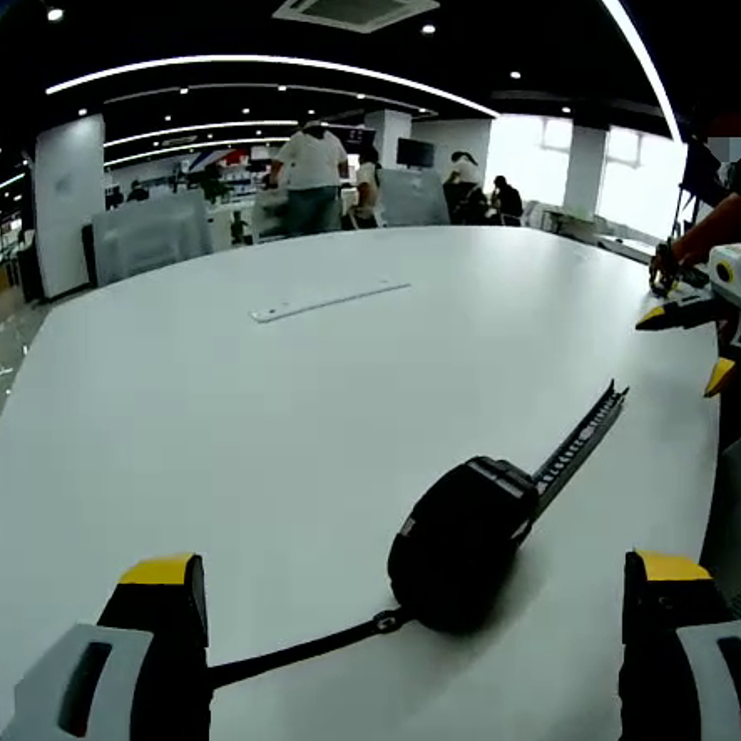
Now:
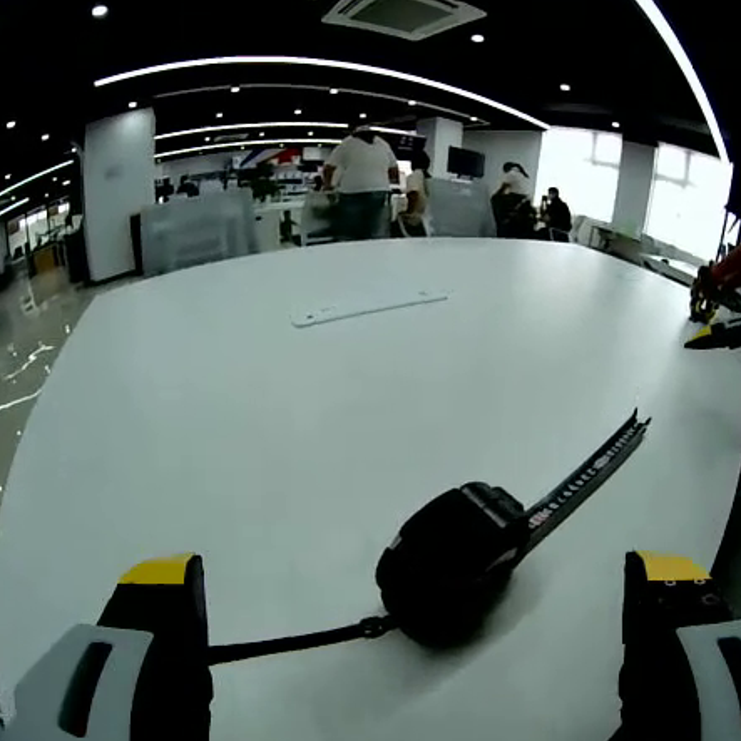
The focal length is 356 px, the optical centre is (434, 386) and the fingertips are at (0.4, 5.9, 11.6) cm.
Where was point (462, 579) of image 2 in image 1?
[480, 557]
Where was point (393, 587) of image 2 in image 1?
[405, 576]
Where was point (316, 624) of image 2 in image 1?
[323, 627]
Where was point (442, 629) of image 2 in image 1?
[458, 615]
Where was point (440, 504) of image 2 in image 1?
[450, 480]
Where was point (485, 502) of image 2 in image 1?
[496, 474]
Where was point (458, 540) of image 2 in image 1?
[473, 515]
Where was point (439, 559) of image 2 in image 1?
[454, 538]
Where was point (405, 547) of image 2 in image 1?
[417, 531]
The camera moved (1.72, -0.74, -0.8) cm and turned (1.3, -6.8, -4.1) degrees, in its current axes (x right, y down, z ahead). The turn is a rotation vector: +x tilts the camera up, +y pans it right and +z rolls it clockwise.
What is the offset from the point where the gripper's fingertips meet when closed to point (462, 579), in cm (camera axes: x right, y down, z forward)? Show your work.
Match in image 1: (480, 557)
Lens distortion: large, but it mostly cancels out here
With the camera's turn undone = (480, 557) rotated by (-1.3, 6.8, 4.1) degrees = (511, 575)
Parallax in x = 511 - 462 = 49 px
Pixels from centre = 511 - 434 = 77 px
Depth = (focal length * move right - pixels from centre * move ahead) / parallax = (356 * 1.72 - 77 * (-0.8)) / 49 = (612.32 - (-61.6)) / 49 = 673.92 / 49 = 13.8 cm
Right of the camera: about 1.2 cm
Down from the camera: about 8.4 cm
From the fingertips = (right, down, depth) - fingertips = (1.2, 8.4, 13.8) - (0.4, 5.9, 11.6) = (0.8, 2.5, 2.2) cm
Between the fingers? no
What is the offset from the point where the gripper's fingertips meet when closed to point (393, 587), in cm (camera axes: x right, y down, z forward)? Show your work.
Match in image 1: (405, 576)
Lens distortion: large, but it mostly cancels out here
With the camera's turn undone = (405, 576) rotated by (-1.3, 6.8, 4.1) degrees = (433, 584)
Parallax in x = 433 - 393 = 40 px
Pixels from centre = 433 - 434 = -1 px
Depth = (focal length * move right - pixels from centre * move ahead) / parallax = (356 * 1.72 - (-1) * (-0.8)) / 40 = (612.32 - 0.8) / 40 = 611.52 / 40 = 15.3 cm
Right of the camera: about -2.0 cm
Down from the camera: about 9.8 cm
From the fingertips = (right, down, depth) - fingertips = (-2.0, 9.8, 15.3) - (0.4, 5.9, 11.6) = (-2.4, 3.9, 3.7) cm
Between the fingers? no
